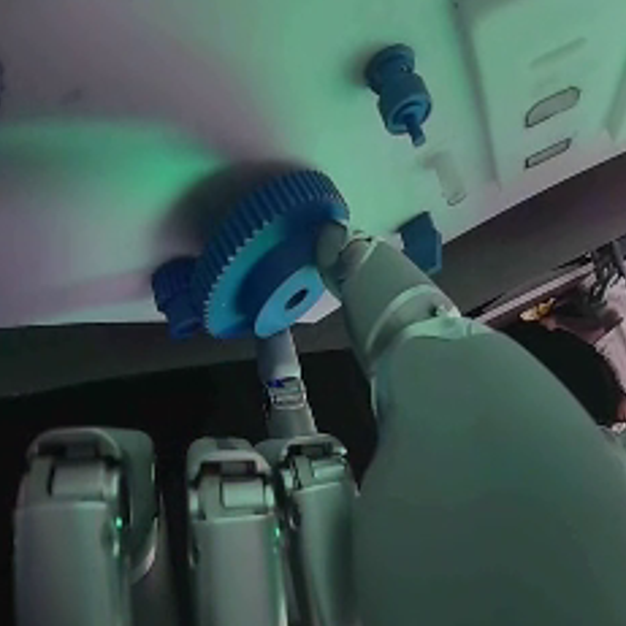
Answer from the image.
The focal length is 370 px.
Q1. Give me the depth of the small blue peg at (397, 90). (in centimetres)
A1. ~8.8 cm.

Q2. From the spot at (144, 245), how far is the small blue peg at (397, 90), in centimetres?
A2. ~9.0 cm.

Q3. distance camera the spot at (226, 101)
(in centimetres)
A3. ~8.8 cm.

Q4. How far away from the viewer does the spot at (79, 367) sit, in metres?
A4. ~0.196 m.

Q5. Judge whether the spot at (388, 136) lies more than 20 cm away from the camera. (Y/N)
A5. N.

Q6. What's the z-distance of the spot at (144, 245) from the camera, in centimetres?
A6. ~12.3 cm.

